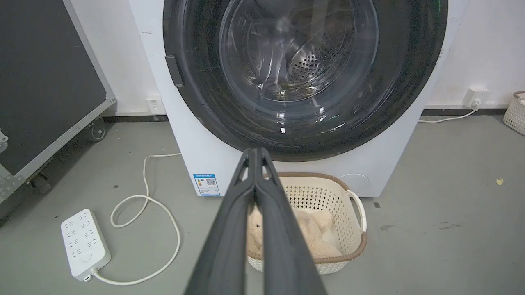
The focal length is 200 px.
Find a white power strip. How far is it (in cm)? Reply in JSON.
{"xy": [84, 243], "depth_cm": 58.6}
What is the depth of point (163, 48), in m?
0.390
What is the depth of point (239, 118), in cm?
45.8
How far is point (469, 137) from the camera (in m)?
0.899
